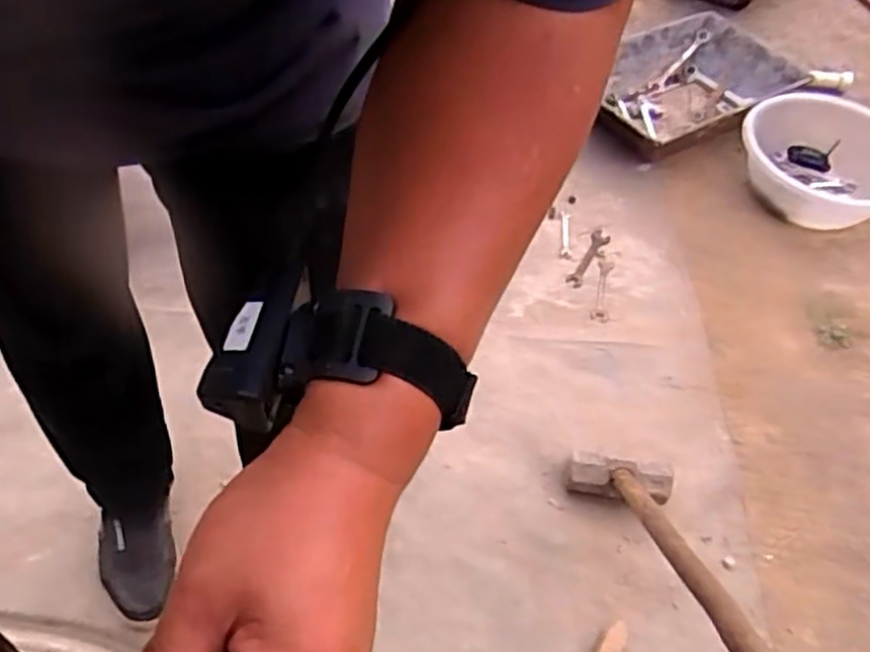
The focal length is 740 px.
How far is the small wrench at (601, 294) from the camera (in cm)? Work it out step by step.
Edge pixels: (606, 258), (599, 322)
True size across the view ≈ 11.8 cm
Apparent size = sqrt((606 - 599)^2 + (322 - 258)^2) = 64 px
Distance from the camera = focal length * true size / apparent size = 740 * 11.8 / 64 = 136.4 cm
